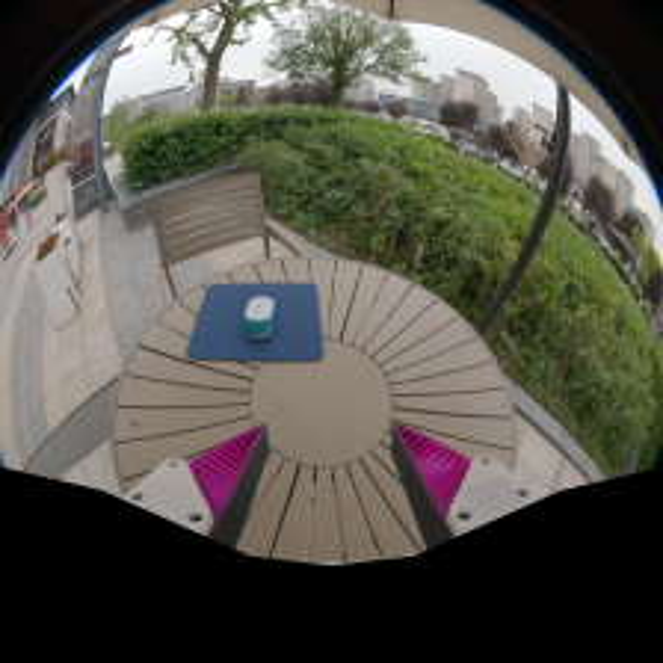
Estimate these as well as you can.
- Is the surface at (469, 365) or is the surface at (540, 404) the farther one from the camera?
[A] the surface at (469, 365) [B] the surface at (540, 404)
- B
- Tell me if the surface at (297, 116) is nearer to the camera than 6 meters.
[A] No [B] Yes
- B
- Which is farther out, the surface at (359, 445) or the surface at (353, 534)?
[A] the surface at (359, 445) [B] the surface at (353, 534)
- A
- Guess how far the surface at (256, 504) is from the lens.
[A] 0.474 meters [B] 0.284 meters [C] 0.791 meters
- B
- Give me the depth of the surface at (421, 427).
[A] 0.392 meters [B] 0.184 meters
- A
